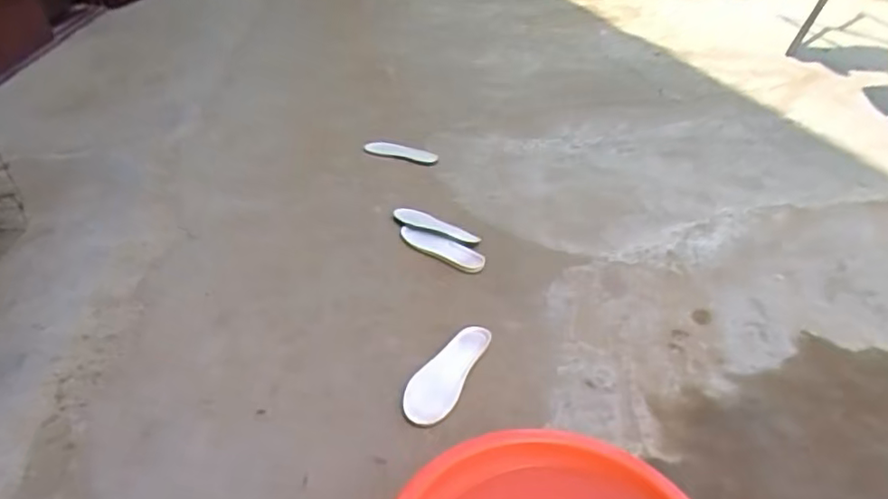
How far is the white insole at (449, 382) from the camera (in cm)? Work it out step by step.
Opposite edges: (471, 326), (415, 425)
Physical size ≈ 18.4 cm
Apparent size = √((471 − 415)² + (425 − 326)²) = 114 px
Focal length ≈ 620 px
Depth = focal length × physical size ÷ apparent size = 620 × 18.4 ÷ 114 = 100.1 cm
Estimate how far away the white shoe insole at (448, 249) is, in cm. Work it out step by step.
Opposite edges: (400, 229), (484, 267)
Physical size ≈ 19.8 cm
Apparent size = √((484 − 400)² + (267 − 229)²) = 92 px
Depth = focal length × physical size ÷ apparent size = 620 × 19.8 ÷ 92 = 133.4 cm
